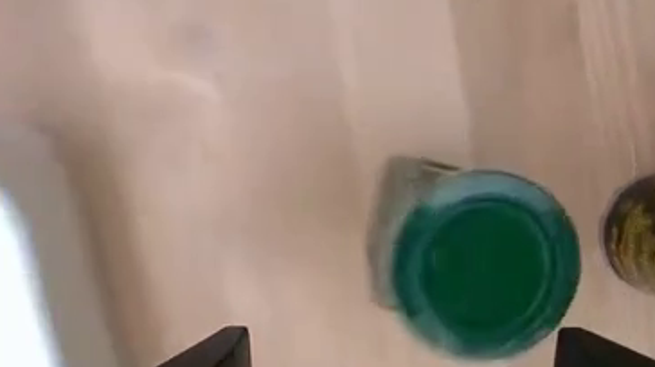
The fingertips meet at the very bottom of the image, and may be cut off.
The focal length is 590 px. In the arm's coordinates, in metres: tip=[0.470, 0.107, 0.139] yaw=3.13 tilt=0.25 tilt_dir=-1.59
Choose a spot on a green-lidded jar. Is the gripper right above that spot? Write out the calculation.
Green-lidded jar: at (481, 265)
Going straight down, the gripper lands at: (397, 329)
Offset right in the image ≈ 0.018 m
Offset up in the image ≈ 0.015 m
Image right, in the arm's axes = (cos(yaw), sin(yaw)) = (cos(3.13), sin(3.13)) = (-1.000, 0.012)
Image up, in the arm's axes = (-sin(yaw), cos(yaw)) = (-0.012, -1.000)
Move = offset right × image right + offset up × image up = 0.018 × (-1.000, 0.012) + 0.015 × (-0.012, -1.000) = (-0.018, -0.015) m
Target = tip + move = (0.470, 0.107) + (-0.018, -0.015) = (0.452, 0.092) m
Distance to move = √((-0.018)² + (-0.015)²) = 0.023 m
Lined up (within 0.02 m)? 0.023 ≥ 0.02, so no
